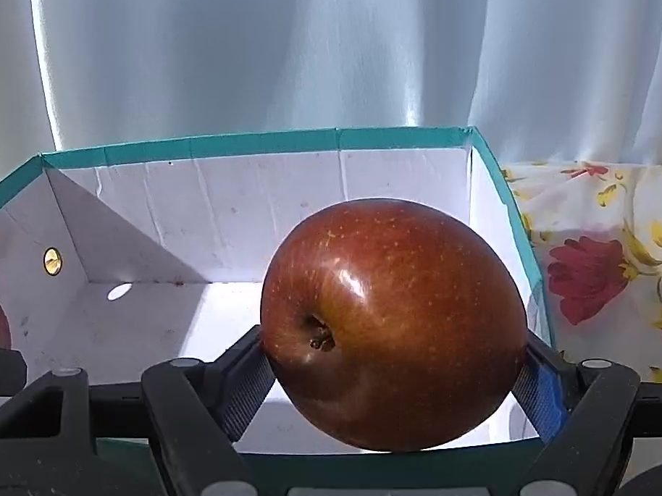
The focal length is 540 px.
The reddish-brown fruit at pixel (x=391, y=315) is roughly 2.3 in across.
